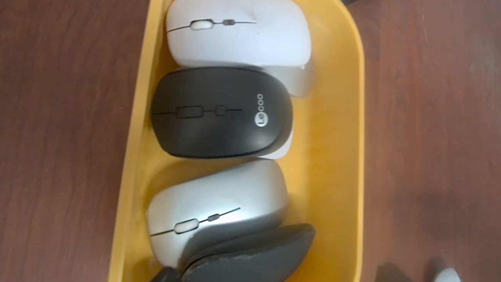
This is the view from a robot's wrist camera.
To drag the storage box at pixel (x=337, y=148) toward the middle of the image, which side of it do you hold, left or right?
(1) right
(2) left

2

Should someone behind the camera, looking the same way, grab the storage box at pixel (x=337, y=148) with their left or right hand if they want to reach across their body?
(1) right
(2) left

2

If pixels are streamed from the bottom row upward, does the silver mouse at pixel (x=220, y=196) arrive before the white mouse at pixel (x=237, y=28)?
(1) no
(2) yes

2

